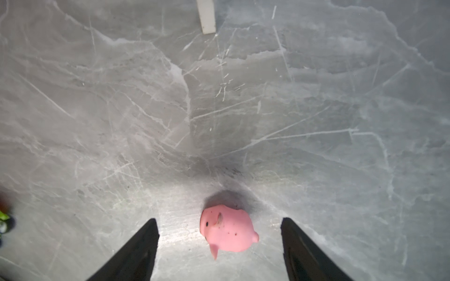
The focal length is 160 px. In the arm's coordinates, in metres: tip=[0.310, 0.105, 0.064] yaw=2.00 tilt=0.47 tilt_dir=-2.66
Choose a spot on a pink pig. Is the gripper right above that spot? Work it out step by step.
Pink pig: pixel (227, 230)
Spot straight below the gripper: (222, 194)
Error right in the picture ≈ 0.004 m
Error up in the picture ≈ -0.018 m
Picture right, in the arm's axes = (cos(yaw), sin(yaw)) = (cos(2.00), sin(2.00)) = (-0.416, 0.909)
Picture up, in the arm's axes = (-sin(yaw), cos(yaw)) = (-0.909, -0.416)
Move = error right × picture right + error up × picture up = 0.004 × (-0.416, 0.909) + (-0.018) × (-0.909, -0.416) = (0.015, 0.011) m
Goal = tip + move = (0.310, 0.105) + (0.015, 0.011) = (0.325, 0.116) m
Distance to move = √(0.015² + 0.011²) = 0.019 m
Lined up (within 0.02 m)? 0.019 < 0.02, so yes
